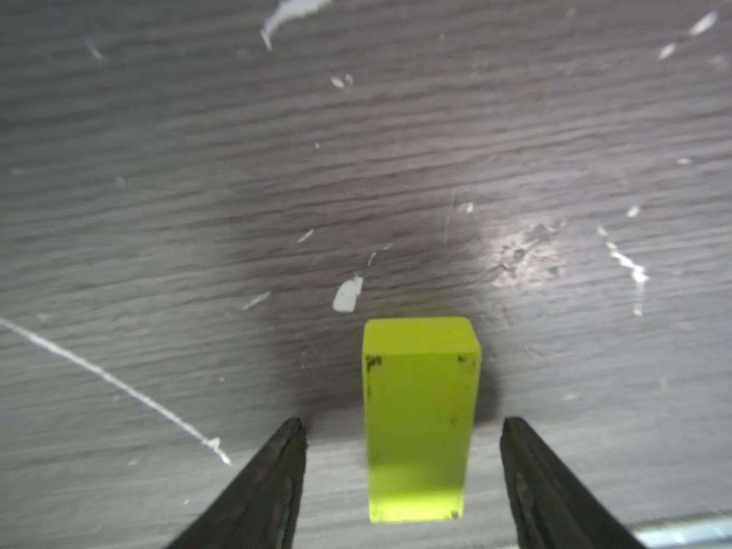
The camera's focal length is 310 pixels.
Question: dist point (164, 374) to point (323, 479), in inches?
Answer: Close to 2.4 in.

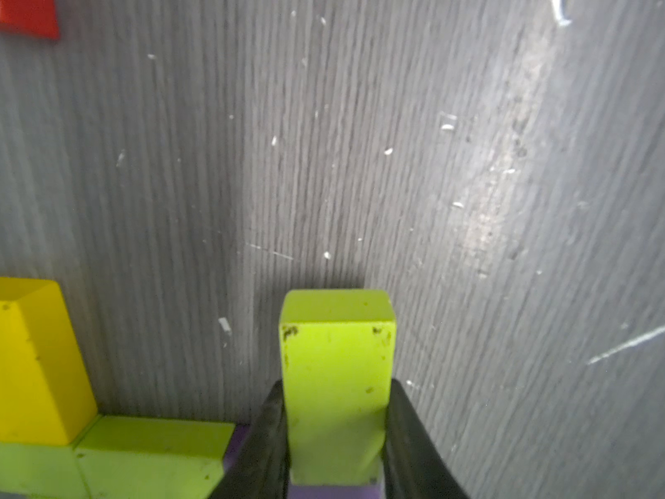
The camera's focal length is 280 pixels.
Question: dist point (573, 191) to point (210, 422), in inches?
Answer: Close to 6.0 in.

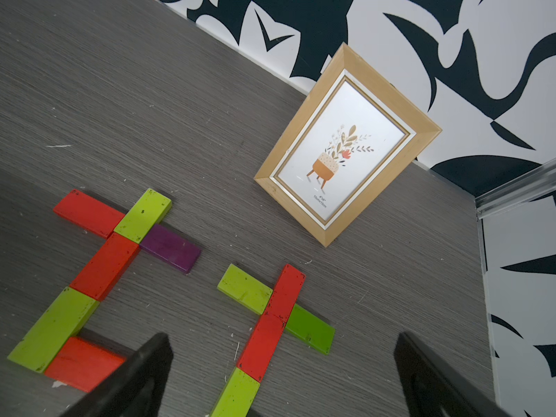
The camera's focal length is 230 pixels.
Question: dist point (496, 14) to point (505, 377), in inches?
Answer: Close to 20.6 in.

